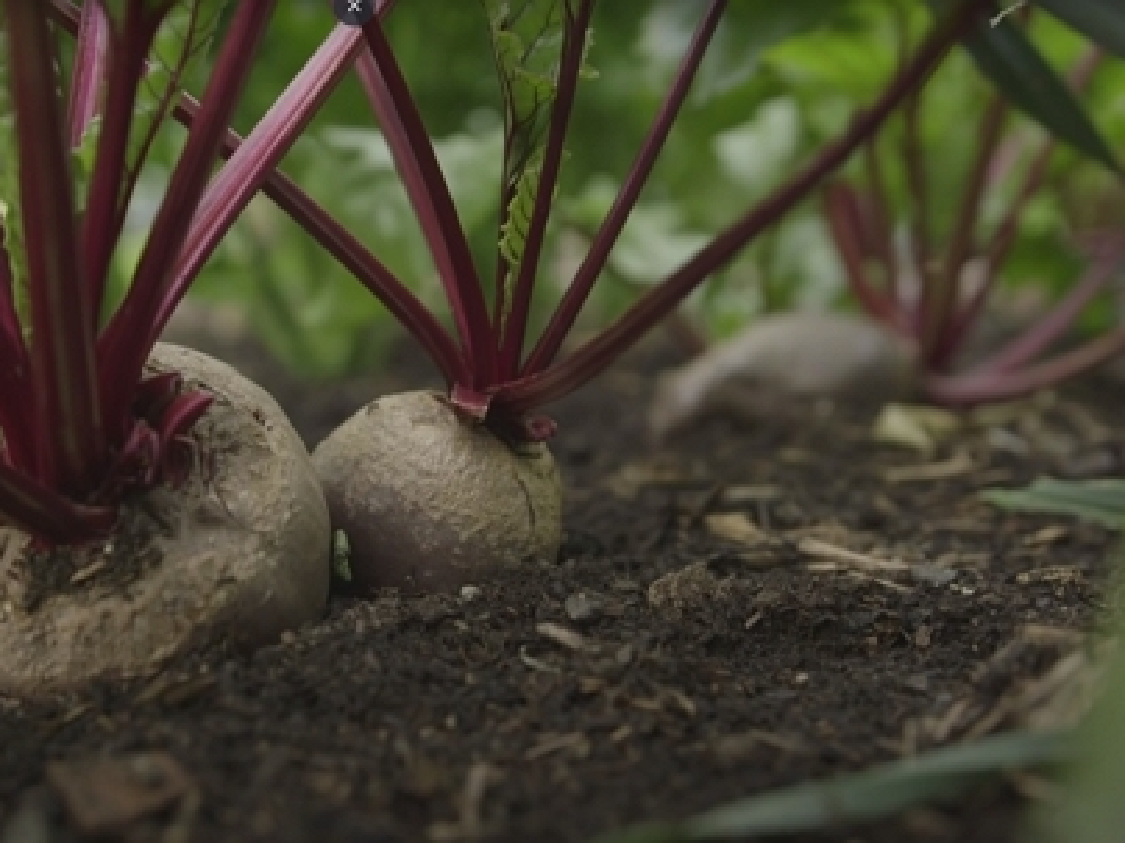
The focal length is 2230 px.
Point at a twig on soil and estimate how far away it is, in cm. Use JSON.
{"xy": [850, 557], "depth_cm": 59.6}
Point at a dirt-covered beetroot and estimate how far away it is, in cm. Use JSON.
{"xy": [148, 560], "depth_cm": 49.8}
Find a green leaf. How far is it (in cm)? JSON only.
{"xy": [1084, 499], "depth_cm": 58.5}
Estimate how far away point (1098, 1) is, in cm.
51.4
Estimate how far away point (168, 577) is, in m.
0.495
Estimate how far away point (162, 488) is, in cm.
50.8
